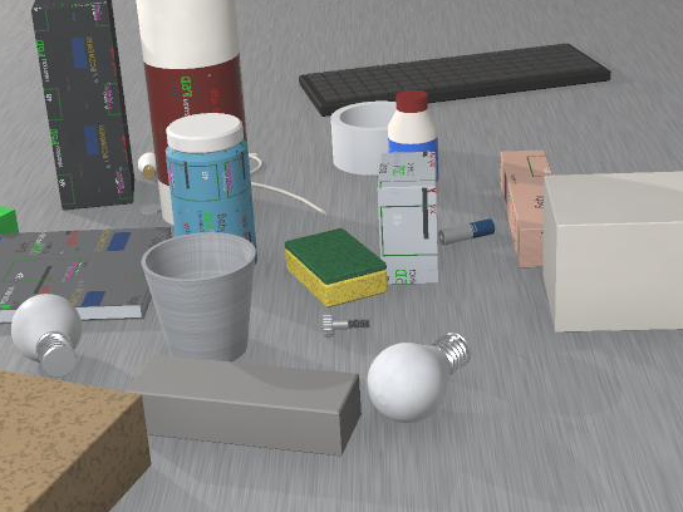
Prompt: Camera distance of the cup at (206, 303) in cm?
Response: around 91.7 centimeters

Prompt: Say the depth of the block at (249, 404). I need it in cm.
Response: around 83.6 centimeters

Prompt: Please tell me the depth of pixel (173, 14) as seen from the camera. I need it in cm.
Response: around 110.2 centimeters

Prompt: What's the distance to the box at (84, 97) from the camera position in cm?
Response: around 120.1 centimeters

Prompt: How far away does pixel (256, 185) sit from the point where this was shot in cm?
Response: around 127.4 centimeters

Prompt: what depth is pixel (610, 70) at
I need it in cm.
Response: around 156.4 centimeters

